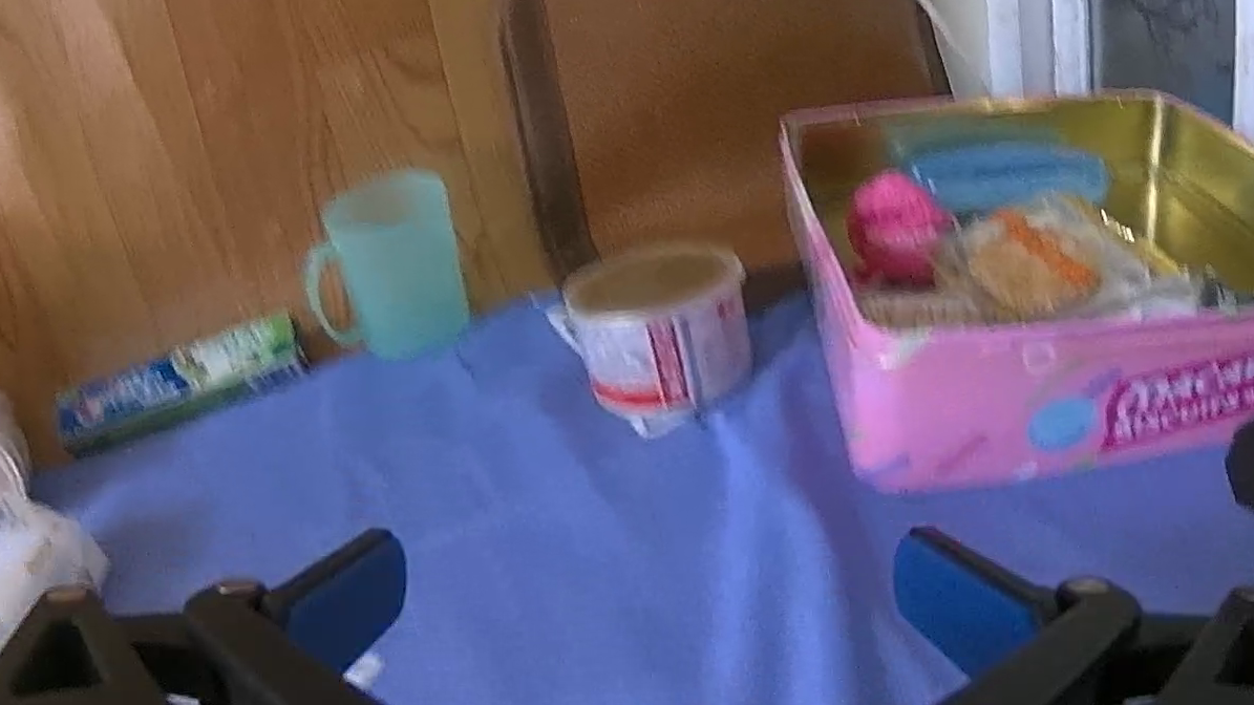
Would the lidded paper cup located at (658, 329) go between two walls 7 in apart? Yes.
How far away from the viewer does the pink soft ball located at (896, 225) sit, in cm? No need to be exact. 38 cm.
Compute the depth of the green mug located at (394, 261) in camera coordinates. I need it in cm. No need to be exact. 44 cm.
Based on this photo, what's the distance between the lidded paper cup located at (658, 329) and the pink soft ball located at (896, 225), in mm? 143 mm.
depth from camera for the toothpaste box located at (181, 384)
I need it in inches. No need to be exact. 17 in.
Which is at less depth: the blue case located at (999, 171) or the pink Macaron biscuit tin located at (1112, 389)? The pink Macaron biscuit tin.
